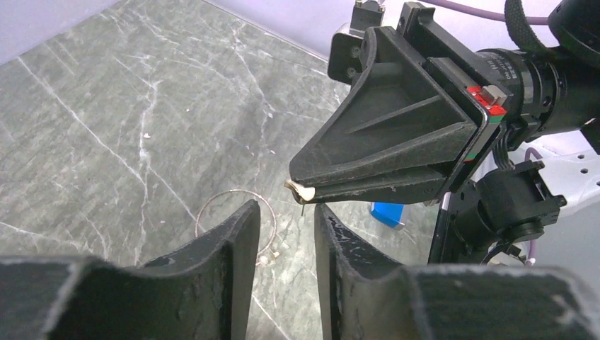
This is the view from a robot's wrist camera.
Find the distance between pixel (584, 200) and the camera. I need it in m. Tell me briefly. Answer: Roughly 0.327 meters.
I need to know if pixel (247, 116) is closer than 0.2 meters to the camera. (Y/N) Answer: N
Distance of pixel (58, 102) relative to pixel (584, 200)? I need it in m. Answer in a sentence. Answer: That's roughly 0.692 meters.
